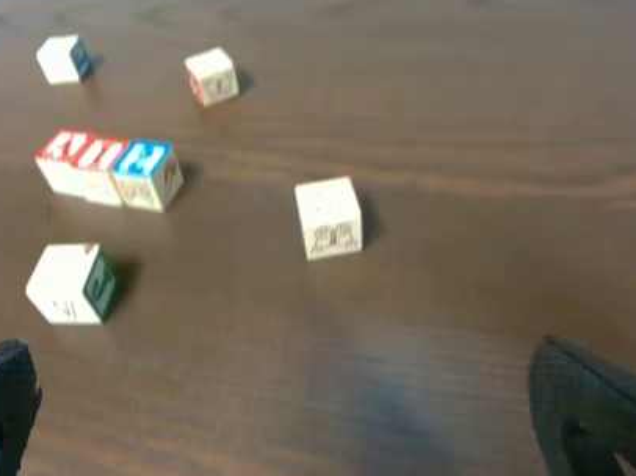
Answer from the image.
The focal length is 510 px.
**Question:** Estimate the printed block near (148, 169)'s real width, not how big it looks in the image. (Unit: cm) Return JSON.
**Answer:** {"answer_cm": 4.2}

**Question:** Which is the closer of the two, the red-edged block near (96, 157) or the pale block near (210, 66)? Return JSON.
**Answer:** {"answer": "red-edged block"}

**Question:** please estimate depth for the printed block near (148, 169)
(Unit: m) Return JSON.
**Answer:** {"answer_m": 0.302}

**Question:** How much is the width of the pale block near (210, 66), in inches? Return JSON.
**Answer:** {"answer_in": 1.4}

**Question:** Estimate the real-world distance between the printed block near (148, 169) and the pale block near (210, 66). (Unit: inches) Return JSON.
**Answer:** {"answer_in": 4.6}

